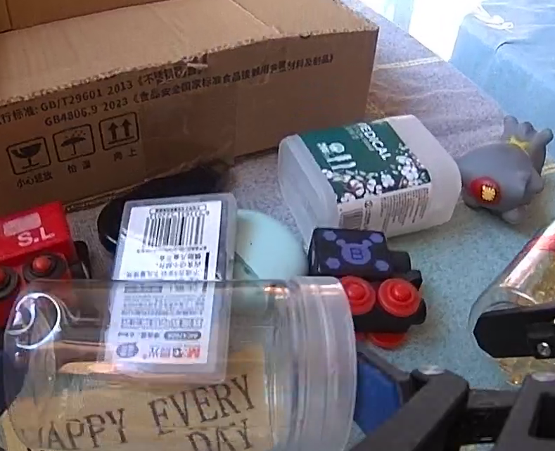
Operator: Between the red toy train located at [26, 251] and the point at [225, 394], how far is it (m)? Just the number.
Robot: 0.129
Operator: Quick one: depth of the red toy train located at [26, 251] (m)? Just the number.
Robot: 0.204
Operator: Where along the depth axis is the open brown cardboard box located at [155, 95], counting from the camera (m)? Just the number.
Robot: 0.251
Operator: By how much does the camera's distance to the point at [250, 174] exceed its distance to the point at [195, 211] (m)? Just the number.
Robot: 0.074
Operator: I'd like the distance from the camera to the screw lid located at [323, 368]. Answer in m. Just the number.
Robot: 0.124
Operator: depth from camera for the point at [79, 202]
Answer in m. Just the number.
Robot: 0.273
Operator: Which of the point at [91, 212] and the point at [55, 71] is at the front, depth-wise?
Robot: point at [91, 212]
